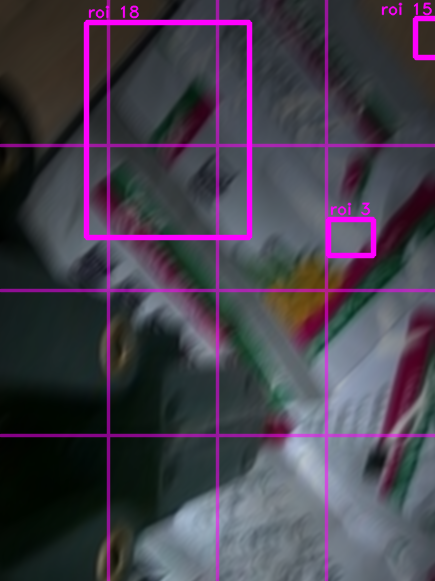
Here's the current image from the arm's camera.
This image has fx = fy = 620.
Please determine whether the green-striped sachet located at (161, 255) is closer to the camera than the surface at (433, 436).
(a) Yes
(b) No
a
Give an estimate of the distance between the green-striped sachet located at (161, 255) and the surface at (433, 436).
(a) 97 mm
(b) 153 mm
a
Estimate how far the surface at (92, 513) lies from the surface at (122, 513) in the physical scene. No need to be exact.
5 mm
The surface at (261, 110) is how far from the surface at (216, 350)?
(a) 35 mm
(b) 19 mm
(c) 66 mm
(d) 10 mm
c
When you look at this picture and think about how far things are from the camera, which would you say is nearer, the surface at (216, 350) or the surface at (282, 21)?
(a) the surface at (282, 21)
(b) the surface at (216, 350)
b
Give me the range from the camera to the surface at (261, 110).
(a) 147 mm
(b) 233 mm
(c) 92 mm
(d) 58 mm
a
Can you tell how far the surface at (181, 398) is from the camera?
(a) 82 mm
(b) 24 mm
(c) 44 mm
a
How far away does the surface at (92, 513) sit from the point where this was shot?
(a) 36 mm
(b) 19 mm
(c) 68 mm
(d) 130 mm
c
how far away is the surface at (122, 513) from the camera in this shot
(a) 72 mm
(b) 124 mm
a
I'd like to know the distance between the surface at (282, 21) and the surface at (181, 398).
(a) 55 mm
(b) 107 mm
b
